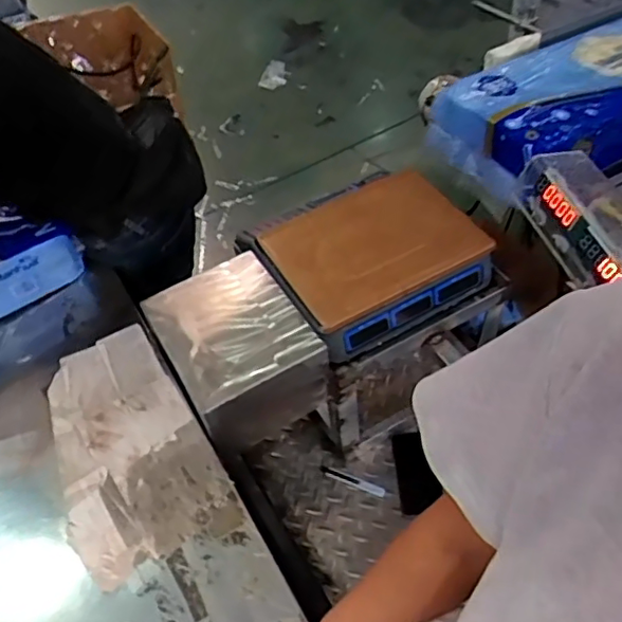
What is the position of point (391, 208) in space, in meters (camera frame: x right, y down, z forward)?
(0.136, -0.171, 1.032)

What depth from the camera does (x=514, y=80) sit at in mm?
993

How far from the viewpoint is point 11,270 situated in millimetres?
1020

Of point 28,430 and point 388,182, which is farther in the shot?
point 388,182

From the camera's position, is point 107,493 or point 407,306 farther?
point 407,306

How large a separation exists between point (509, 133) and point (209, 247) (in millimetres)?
1639

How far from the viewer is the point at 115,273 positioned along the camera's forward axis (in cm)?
111.7

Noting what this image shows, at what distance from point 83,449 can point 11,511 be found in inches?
4.95

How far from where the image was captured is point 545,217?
623 millimetres

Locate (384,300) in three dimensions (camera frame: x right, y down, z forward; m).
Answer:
(0.110, -0.015, 0.925)

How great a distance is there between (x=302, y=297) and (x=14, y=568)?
53.0cm

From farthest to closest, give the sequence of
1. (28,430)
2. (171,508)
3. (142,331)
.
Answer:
(142,331) > (28,430) > (171,508)

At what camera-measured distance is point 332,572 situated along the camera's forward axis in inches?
41.36

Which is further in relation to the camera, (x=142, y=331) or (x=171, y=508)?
(x=142, y=331)

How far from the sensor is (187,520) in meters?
0.811

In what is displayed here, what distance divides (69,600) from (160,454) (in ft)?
0.691

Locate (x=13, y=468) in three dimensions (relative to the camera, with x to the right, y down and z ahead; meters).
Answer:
(-0.433, 0.229, 0.896)

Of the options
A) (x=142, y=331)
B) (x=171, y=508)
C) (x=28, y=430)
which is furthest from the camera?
(x=142, y=331)

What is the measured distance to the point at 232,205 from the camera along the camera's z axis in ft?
8.474

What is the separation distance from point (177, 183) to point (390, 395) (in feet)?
1.976

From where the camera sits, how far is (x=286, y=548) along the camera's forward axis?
1081 millimetres

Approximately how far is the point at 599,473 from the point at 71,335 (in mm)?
937

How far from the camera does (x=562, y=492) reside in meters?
0.285
